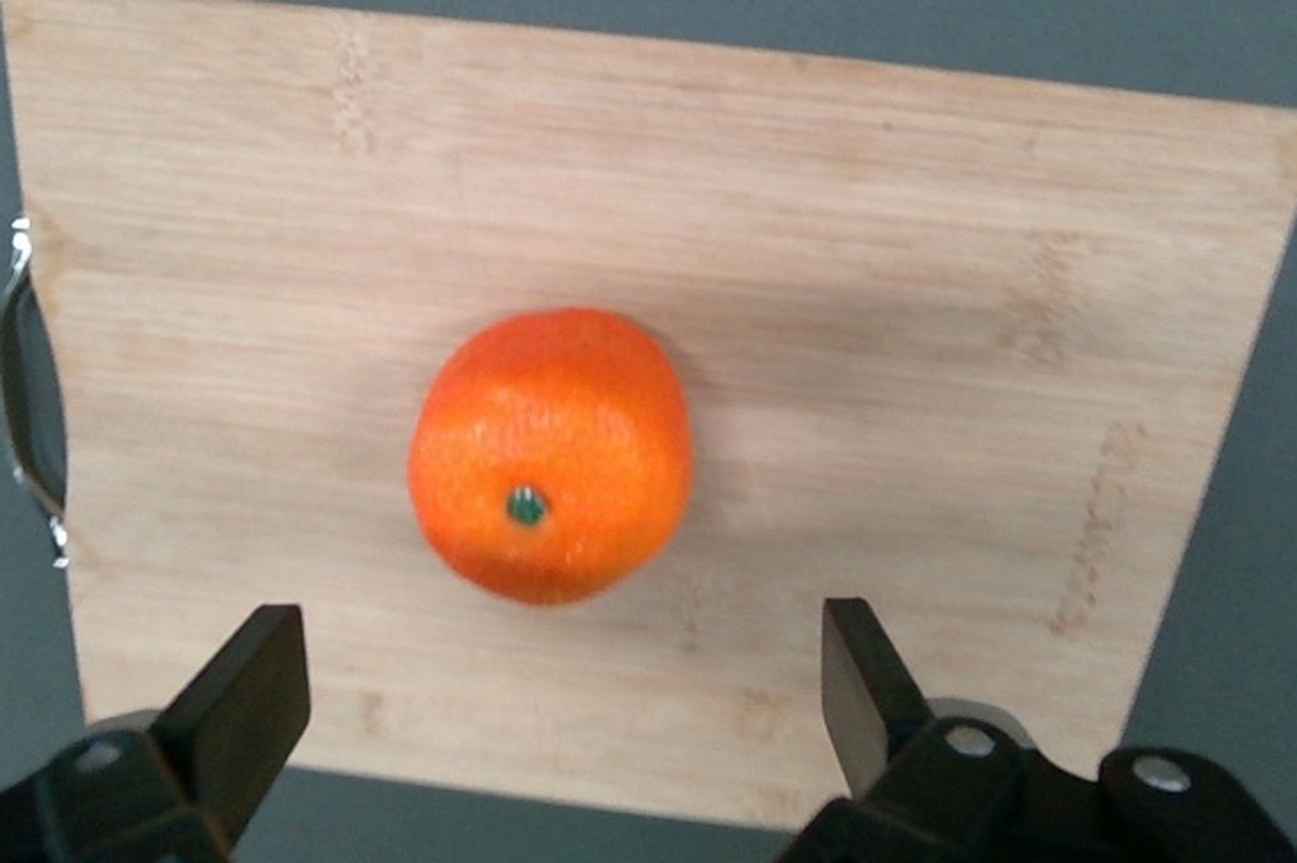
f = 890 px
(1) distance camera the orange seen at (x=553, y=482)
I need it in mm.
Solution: 193 millimetres
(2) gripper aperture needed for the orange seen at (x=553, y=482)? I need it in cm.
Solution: 6.6 centimetres
